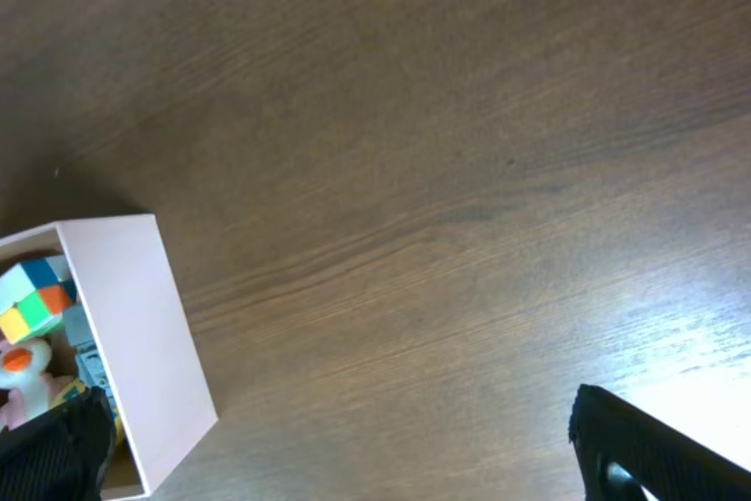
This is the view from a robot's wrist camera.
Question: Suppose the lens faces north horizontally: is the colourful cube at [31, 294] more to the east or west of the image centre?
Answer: west

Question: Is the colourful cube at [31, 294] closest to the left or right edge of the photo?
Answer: left

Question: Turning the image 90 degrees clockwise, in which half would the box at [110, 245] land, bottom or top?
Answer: top

